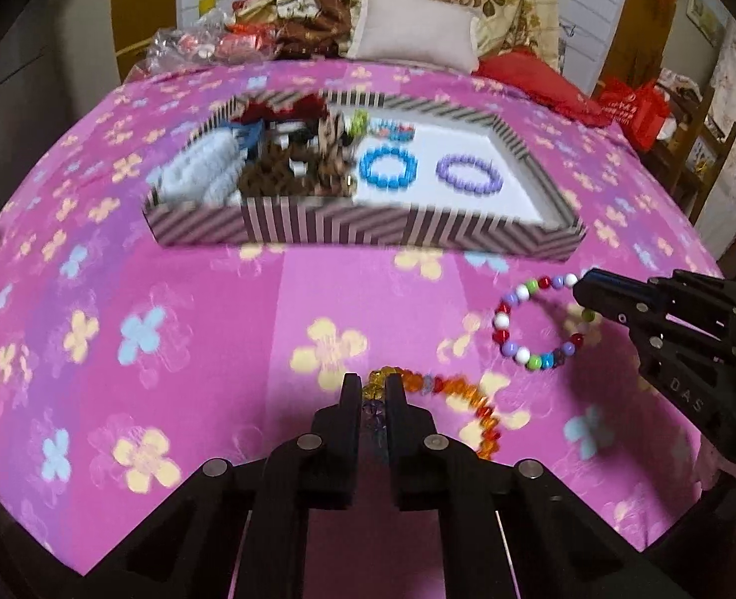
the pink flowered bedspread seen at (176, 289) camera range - 17.1cm
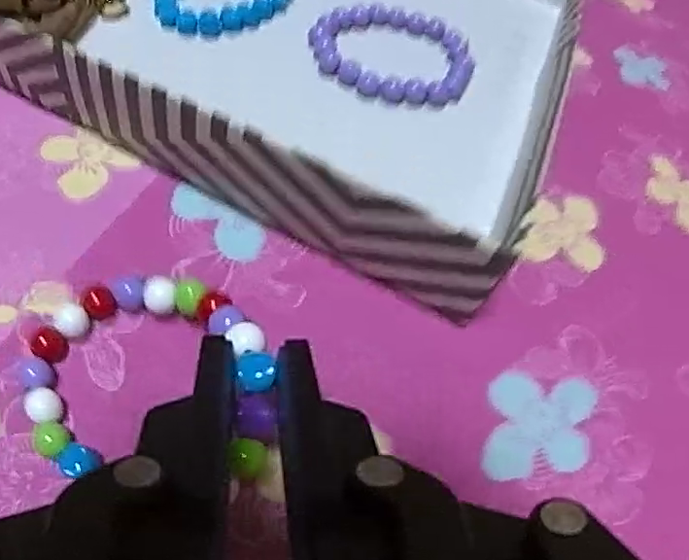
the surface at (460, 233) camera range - 14.4cm
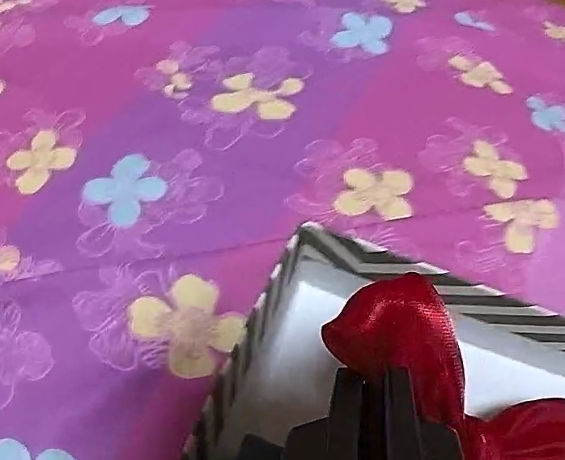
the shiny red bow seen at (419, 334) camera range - 11.3cm
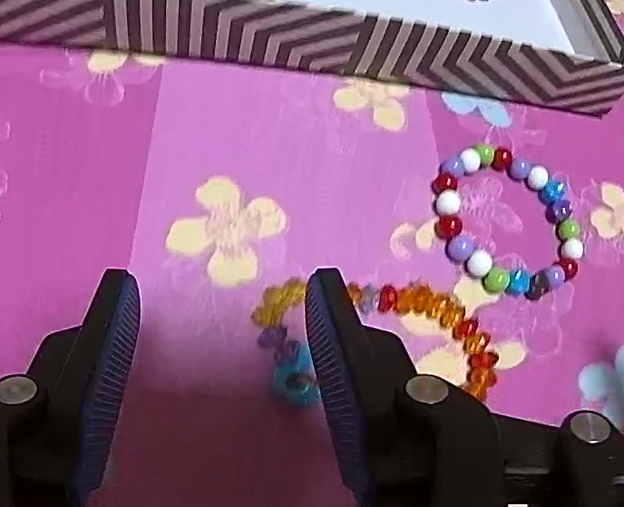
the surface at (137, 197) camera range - 18.8cm
